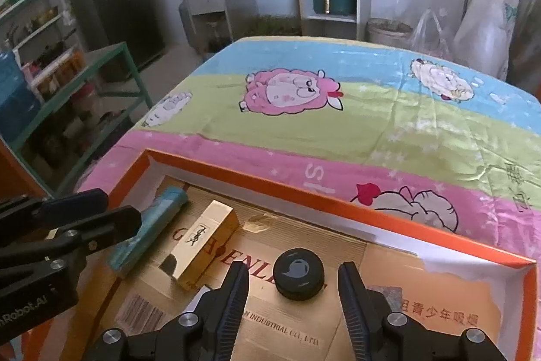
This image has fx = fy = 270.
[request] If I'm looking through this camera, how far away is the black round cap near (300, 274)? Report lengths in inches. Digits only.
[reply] 5.7
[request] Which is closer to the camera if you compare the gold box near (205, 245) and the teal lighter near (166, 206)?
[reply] gold box
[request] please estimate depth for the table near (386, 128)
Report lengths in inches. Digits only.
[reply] 9.1
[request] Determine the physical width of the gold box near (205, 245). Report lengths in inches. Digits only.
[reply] 0.9
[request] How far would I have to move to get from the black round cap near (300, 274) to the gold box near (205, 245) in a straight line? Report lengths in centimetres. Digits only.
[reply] 6.1
